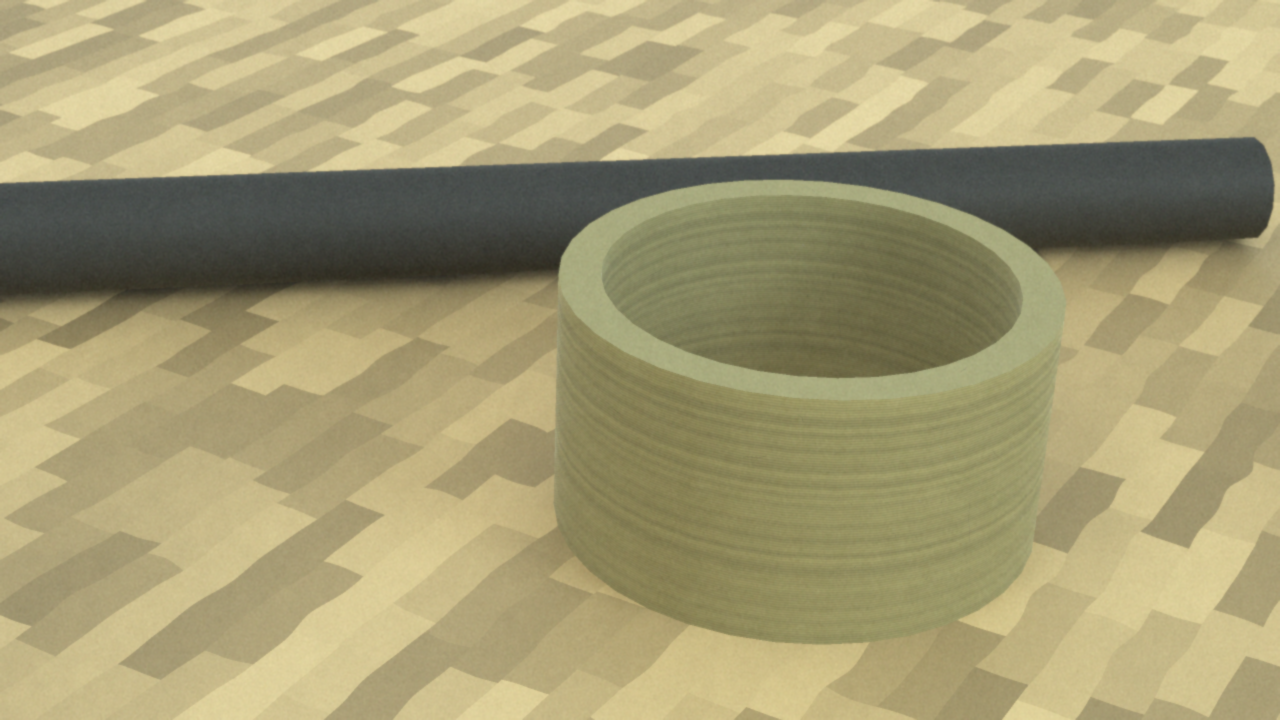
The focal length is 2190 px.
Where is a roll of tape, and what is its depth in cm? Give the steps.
Location: (801, 458)
Edges: (556, 398), (1049, 425)
Size in pixels = √((1049 − 556)² + (425 − 398)²) = 494 px
Actual size ≈ 8.7 cm
Distance from the camera = focal length × actual size ÷ size in pixels = 2190 × 8.7 ÷ 494 = 38.6 cm
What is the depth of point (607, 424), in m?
0.377
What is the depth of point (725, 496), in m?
0.366
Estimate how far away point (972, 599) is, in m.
0.385
